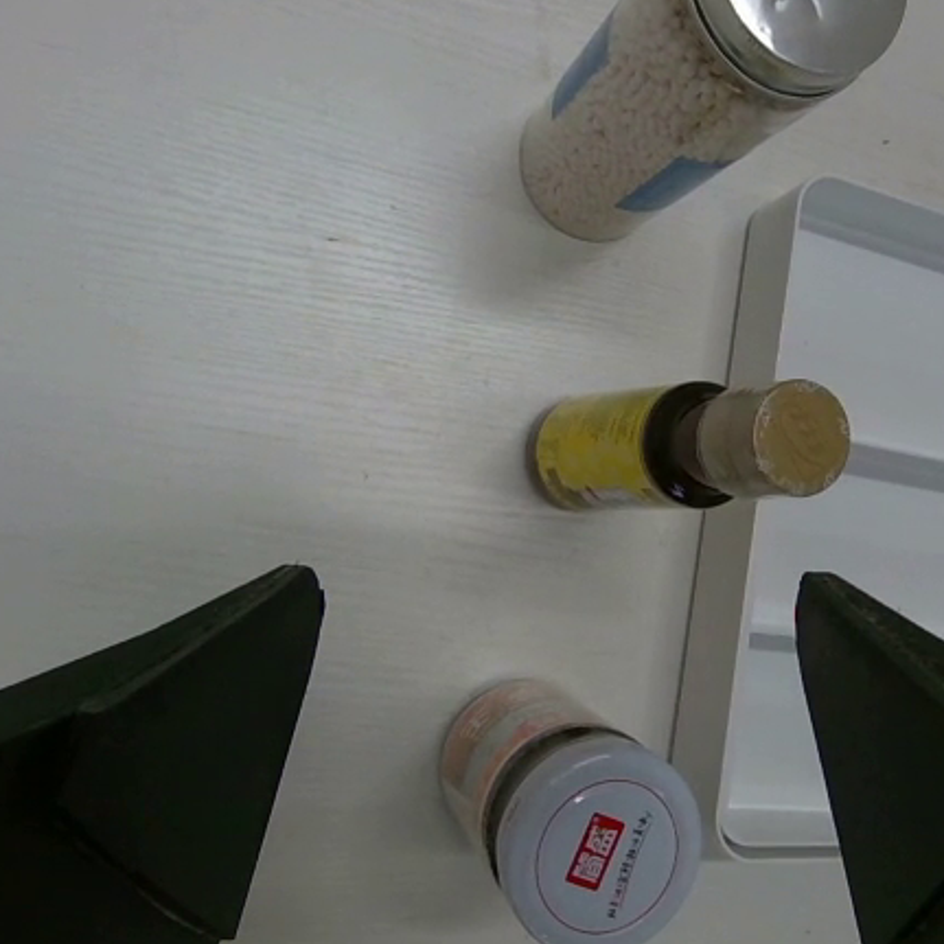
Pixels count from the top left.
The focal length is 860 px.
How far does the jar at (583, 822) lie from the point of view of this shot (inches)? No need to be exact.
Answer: 10 in
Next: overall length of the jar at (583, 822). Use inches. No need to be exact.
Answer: 4 in
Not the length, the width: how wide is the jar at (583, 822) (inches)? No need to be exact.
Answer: 2 in
